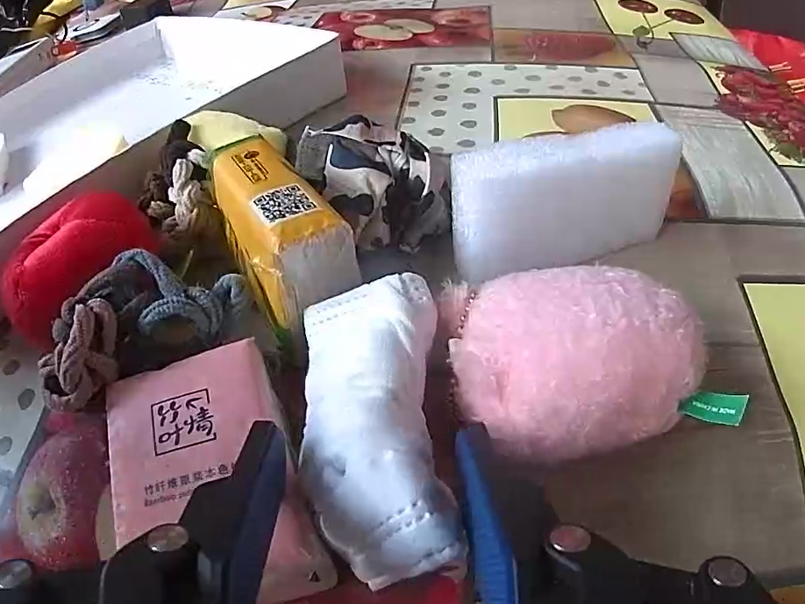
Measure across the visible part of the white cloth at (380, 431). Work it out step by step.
True span ≈ 2.9 cm
Endpoints: (303, 442), (426, 426)
Apparent span = √((426 − 303)² + (442 − 426)²) = 124 px
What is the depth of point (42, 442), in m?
0.170
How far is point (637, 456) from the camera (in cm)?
14.0
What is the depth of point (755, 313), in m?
0.168
